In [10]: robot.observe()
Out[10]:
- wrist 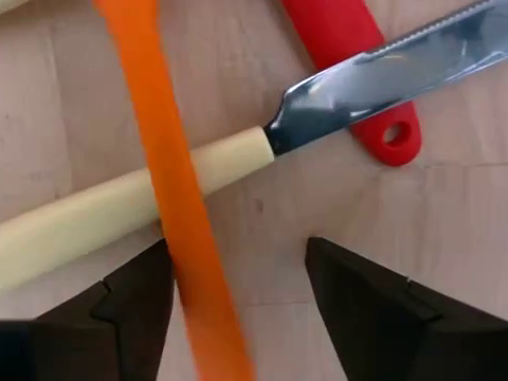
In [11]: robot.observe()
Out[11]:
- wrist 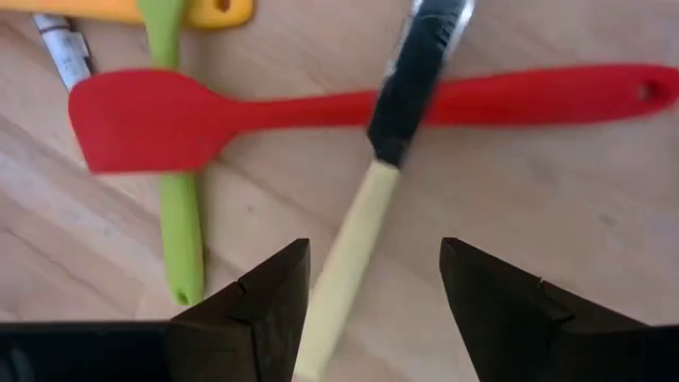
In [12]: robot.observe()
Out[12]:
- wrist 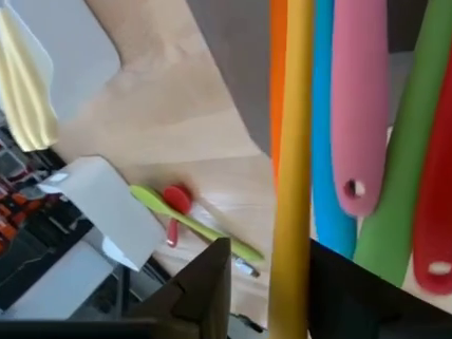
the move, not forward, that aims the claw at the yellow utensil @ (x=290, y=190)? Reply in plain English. The horizontal and vertical correction to target the yellow utensil @ (x=290, y=190) is 0.006 m right and 0.024 m up.
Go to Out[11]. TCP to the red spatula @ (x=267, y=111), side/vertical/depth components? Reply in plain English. Expressed in the hand's own frame, the displacement to the red spatula @ (x=267, y=111) is 0.038 m left, 0.040 m up and 0.033 m forward.
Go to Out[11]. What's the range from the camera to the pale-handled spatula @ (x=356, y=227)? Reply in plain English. From the lens, the pale-handled spatula @ (x=356, y=227) is about 0.133 m away.
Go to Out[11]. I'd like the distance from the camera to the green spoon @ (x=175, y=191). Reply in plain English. The camera is separated from the green spoon @ (x=175, y=191) by 0.151 m.
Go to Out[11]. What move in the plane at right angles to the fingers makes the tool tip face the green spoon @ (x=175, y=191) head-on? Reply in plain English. The planar move that aligns the end effector with the green spoon @ (x=175, y=191) is 0.084 m left and 0.003 m up.
